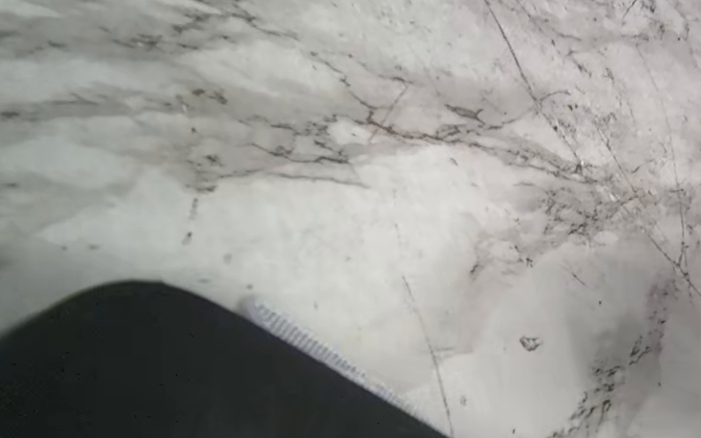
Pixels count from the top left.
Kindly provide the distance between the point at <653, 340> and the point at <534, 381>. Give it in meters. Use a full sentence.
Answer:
The distance separating the point at <653, 340> and the point at <534, 381> is roughly 0.055 m.
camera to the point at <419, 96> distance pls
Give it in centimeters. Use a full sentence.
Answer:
In this image, the depth of the point at <419, 96> is roughly 19.9 cm.
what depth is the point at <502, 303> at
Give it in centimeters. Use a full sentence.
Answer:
Along the camera's viewing axis, the point at <502, 303> is 16.3 cm out.
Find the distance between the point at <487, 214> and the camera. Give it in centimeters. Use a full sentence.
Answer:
The point at <487, 214> has a depth from the camera of 18.1 cm.
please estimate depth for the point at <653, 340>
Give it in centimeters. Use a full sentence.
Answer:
The point at <653, 340> lies at roughly 17.6 cm from the camera.
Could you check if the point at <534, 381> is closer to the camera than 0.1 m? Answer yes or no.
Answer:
No.
